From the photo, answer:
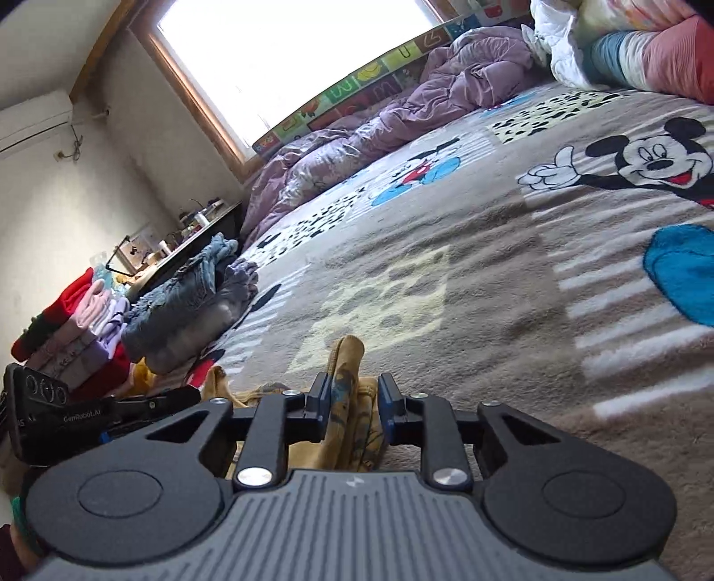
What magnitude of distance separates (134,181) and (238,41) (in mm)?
1277

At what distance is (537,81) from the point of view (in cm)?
84.0

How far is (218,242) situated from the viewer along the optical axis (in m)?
0.552

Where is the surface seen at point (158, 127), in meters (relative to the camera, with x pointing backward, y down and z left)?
(-1.752, -1.178, 1.317)

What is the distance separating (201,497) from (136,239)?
232.4 centimetres

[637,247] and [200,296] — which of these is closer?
[637,247]

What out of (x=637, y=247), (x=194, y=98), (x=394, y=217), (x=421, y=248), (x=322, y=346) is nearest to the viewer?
(x=637, y=247)

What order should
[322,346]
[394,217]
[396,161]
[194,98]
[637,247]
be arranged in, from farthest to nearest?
1. [194,98]
2. [396,161]
3. [394,217]
4. [322,346]
5. [637,247]

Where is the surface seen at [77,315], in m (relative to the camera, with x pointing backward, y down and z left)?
(-0.410, 0.023, 0.455)

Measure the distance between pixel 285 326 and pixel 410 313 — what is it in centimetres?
16.7

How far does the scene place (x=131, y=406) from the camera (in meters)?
0.190

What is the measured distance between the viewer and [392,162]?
91.8 cm

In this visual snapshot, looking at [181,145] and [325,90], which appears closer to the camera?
[325,90]

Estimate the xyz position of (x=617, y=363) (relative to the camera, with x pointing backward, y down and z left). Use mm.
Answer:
(-109, 27, -114)

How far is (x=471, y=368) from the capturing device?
0.167 metres

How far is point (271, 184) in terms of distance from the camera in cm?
153.0

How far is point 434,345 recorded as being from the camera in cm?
19.9

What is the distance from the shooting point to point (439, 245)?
0.306 meters

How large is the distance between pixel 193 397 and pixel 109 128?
9.082 ft

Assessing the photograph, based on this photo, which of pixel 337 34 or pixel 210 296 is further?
pixel 337 34

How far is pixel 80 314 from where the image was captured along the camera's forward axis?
1.374ft

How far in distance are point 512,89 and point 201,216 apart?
5.544ft

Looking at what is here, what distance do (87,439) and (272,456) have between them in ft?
0.658
